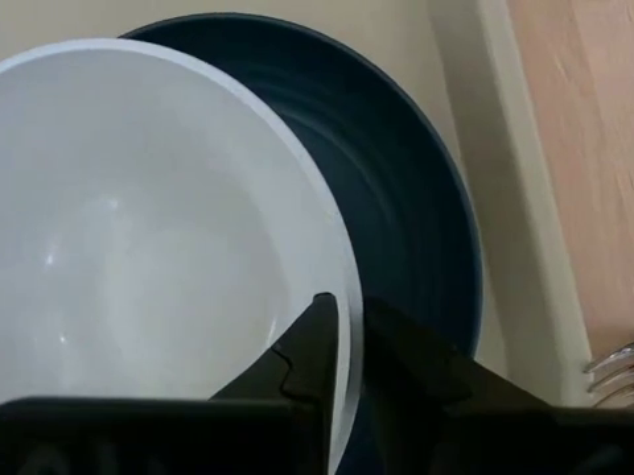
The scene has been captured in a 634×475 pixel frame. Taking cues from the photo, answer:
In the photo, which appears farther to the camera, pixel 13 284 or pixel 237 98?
pixel 13 284

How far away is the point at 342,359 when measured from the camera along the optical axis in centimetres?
8.9

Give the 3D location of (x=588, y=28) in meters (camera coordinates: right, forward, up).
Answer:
(0.103, 0.168, 0.080)

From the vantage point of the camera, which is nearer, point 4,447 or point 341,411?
point 4,447

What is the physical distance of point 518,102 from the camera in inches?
6.50

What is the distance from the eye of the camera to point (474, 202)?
0.168 m

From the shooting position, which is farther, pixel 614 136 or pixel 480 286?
pixel 614 136

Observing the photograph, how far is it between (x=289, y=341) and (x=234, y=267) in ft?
0.247

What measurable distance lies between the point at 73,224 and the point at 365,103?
0.114m

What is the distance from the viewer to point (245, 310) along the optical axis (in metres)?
0.148

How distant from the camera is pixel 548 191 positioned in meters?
0.160

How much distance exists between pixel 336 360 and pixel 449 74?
134 mm

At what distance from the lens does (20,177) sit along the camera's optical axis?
0.133m

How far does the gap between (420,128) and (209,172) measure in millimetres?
73

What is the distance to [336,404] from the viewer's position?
88 millimetres

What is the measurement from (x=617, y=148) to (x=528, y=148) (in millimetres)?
35

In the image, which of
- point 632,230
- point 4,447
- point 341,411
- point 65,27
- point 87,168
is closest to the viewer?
point 4,447

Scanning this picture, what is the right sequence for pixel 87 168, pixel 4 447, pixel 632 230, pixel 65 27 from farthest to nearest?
pixel 65 27, pixel 632 230, pixel 87 168, pixel 4 447

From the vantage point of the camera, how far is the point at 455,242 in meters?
0.148

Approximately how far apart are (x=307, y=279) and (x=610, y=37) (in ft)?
0.487

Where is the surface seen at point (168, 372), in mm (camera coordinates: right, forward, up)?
(-53, 149, -48)

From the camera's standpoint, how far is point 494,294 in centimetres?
16.5

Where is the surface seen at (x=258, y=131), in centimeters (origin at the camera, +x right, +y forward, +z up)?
(-1.5, 10.9, 2.7)
